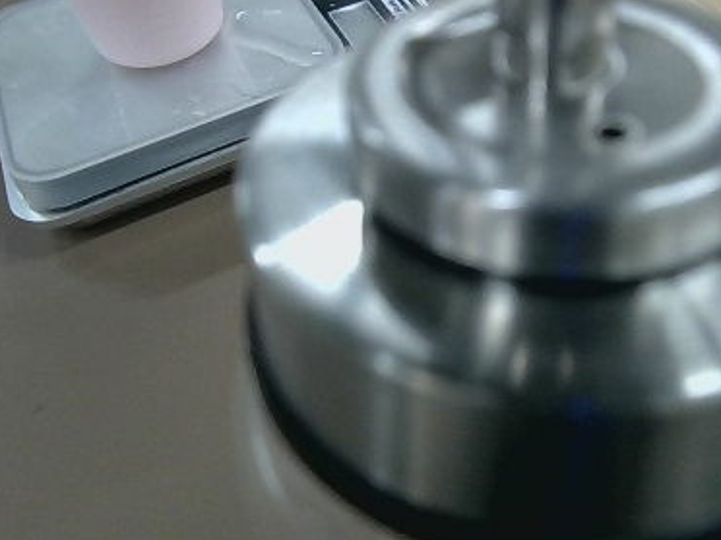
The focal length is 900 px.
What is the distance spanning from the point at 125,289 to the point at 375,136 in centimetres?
21.8

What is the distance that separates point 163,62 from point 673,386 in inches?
11.27

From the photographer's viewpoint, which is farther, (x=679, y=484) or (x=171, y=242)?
(x=171, y=242)

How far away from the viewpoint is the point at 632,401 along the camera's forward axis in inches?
6.41

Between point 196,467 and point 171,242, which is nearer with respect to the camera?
point 196,467

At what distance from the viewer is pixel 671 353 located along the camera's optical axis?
0.168 meters

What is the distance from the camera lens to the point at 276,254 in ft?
0.593

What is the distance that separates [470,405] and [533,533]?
0.110 ft

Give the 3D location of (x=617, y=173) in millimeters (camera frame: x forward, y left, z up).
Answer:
(160, -47, 18)

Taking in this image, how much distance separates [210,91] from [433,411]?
0.246 metres

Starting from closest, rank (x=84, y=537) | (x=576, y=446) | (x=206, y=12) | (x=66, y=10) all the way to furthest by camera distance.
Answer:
(x=576, y=446)
(x=84, y=537)
(x=206, y=12)
(x=66, y=10)

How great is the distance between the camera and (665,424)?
0.168m

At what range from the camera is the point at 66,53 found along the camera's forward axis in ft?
1.348

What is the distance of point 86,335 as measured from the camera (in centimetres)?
35.2

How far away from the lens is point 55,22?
43.0cm

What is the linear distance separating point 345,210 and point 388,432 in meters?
0.044

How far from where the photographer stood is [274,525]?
290mm

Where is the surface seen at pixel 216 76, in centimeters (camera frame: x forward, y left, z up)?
(38.2, 6.1, 8.3)

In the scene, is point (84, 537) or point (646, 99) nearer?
point (646, 99)

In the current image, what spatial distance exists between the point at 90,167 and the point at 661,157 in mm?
255

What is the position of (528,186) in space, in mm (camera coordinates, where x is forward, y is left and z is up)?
(158, -30, 15)

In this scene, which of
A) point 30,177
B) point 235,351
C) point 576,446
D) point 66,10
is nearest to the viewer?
point 576,446

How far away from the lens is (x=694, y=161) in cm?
16.6
